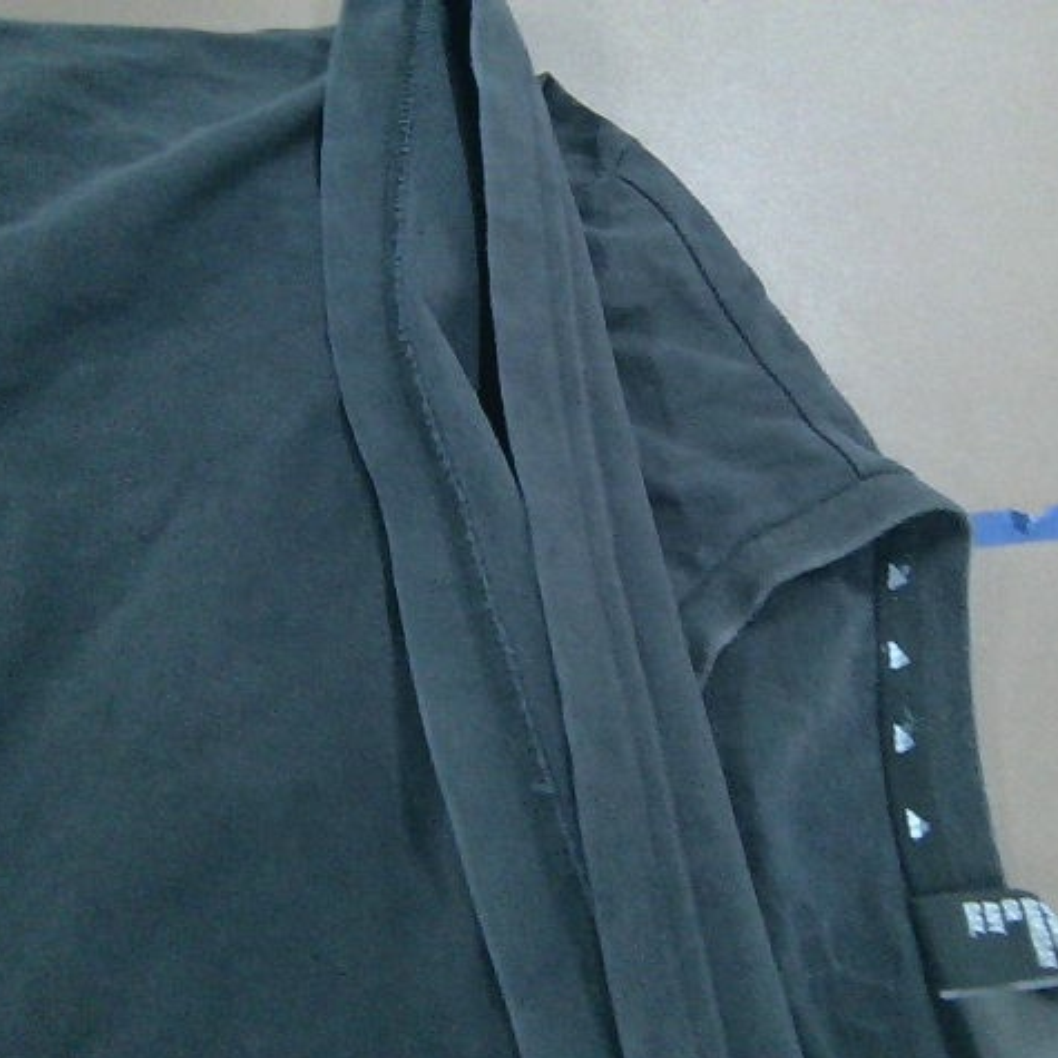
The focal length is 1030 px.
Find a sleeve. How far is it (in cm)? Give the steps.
Location: (816, 557)
Edge pixels: (682, 619), (970, 532)
Size in the image = sqrt((970 - 682)^2 + (619 - 532)^2) = 301 px
Real size: about 7.9 cm
Depth = focal length * real size / size in the image = 1030 * 7.9 / 301 = 27.0 cm
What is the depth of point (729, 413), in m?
0.270
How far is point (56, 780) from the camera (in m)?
0.211
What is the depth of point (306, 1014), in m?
0.207
